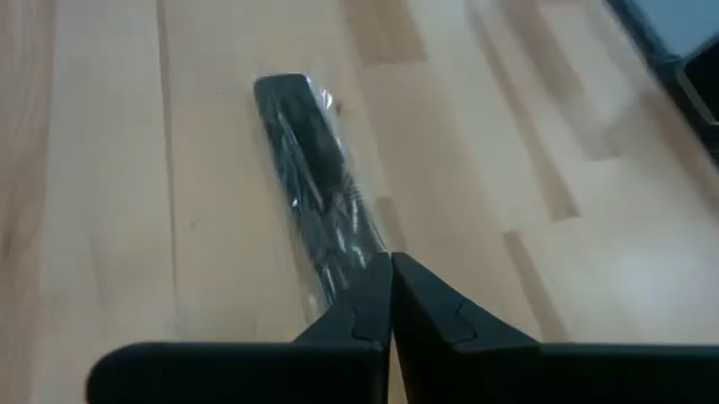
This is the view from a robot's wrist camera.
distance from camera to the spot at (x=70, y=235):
135 mm
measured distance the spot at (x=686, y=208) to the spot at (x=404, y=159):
153 mm
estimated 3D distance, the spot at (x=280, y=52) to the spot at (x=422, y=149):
88 mm
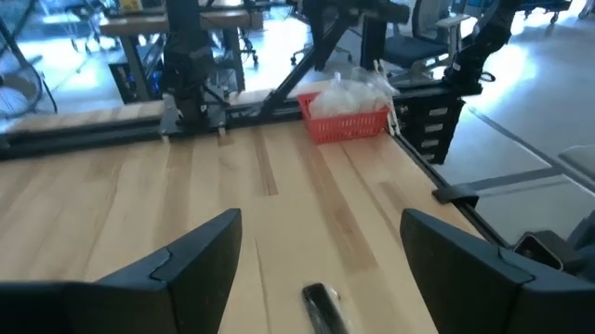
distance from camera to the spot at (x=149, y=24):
1565 mm
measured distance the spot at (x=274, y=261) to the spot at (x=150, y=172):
286 mm
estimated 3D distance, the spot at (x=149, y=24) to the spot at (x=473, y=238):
1873 mm
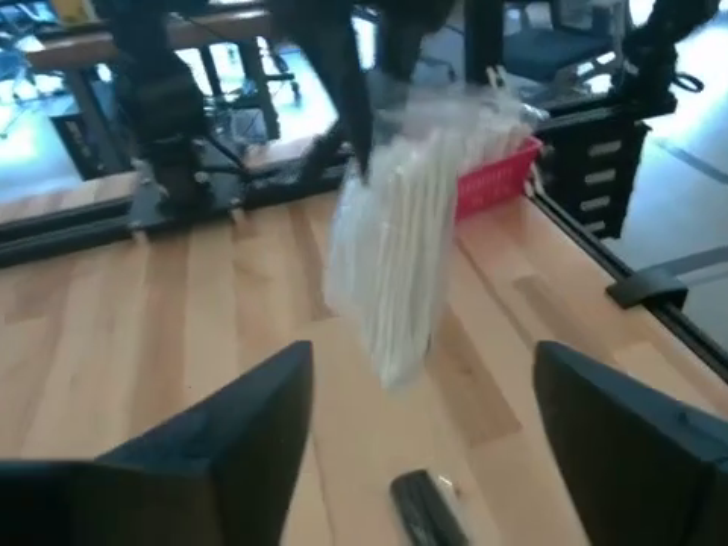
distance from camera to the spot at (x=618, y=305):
385 mm
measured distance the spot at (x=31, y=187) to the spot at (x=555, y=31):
2840 mm
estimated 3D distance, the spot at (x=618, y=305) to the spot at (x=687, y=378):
79 mm
